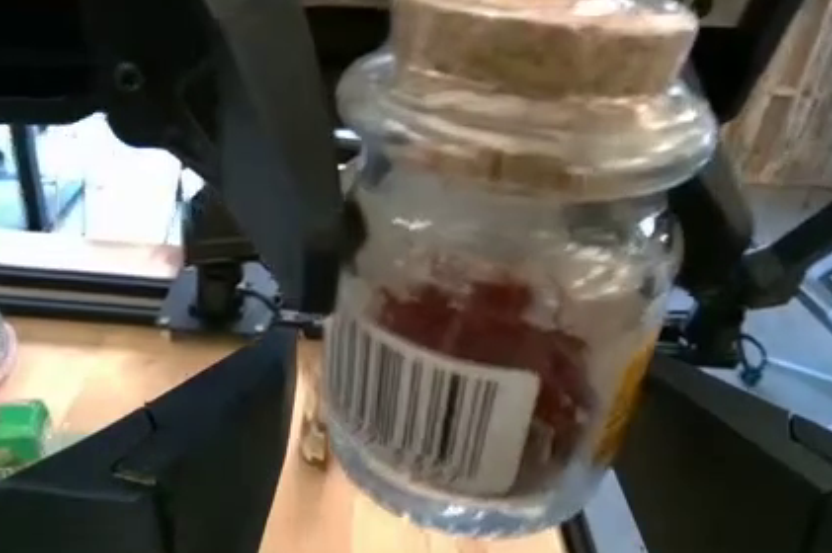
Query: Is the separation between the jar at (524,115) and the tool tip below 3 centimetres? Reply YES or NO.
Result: NO.
